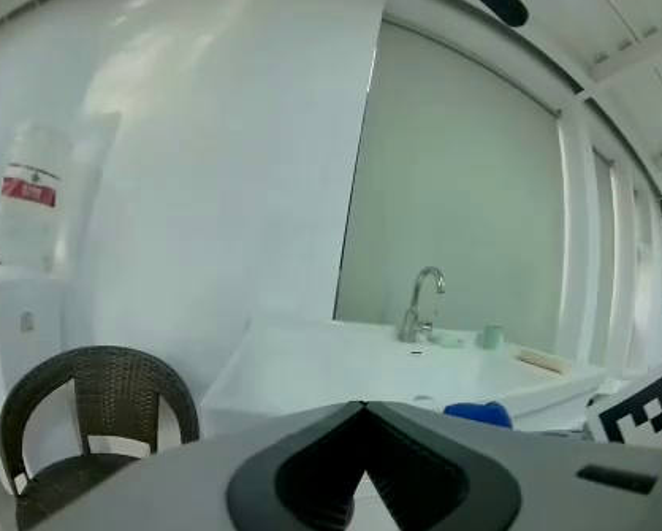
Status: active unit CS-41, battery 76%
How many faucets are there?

There is one faucet.

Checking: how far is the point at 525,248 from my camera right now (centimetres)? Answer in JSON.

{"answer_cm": 122.3}

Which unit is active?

The active unit is CS-41.

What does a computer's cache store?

Frequently used data

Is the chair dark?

Yes, the chair is dark brown.

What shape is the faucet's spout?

Curved

